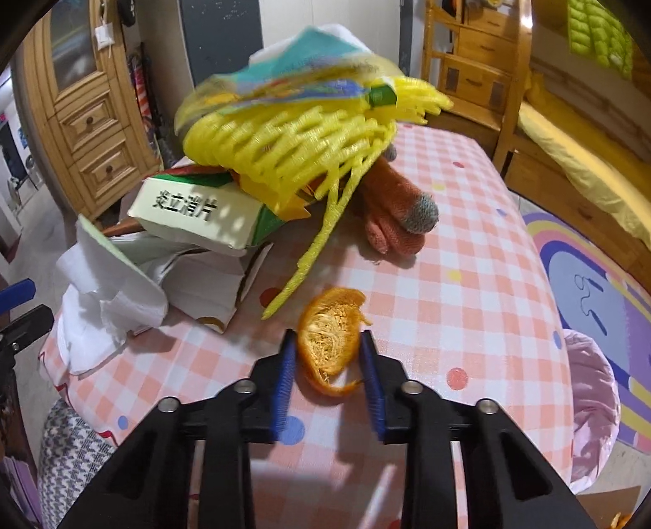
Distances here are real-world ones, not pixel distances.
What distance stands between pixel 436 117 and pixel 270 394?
143.6 centimetres

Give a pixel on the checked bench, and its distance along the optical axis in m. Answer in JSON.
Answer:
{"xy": [471, 250], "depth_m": 0.171}

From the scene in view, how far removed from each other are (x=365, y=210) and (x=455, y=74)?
1520mm

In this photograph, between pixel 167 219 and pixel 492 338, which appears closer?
pixel 167 219

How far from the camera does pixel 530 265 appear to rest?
0.530 ft

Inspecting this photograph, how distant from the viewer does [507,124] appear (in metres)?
0.804

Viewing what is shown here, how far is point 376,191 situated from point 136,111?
1.161 metres

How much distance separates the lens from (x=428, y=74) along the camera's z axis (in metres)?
0.898

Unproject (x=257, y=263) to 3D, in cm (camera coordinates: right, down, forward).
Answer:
(-4.2, -0.1, 15.6)

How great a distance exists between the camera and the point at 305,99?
7.8 cm

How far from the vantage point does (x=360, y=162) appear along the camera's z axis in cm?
8.0

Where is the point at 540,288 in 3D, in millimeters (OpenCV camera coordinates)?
(168, 16, 148)

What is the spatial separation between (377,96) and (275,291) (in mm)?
123

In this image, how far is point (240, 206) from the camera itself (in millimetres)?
95

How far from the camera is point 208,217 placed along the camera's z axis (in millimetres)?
96

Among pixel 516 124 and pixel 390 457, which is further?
pixel 516 124

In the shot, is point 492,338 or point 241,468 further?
point 492,338

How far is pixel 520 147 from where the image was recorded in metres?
0.823
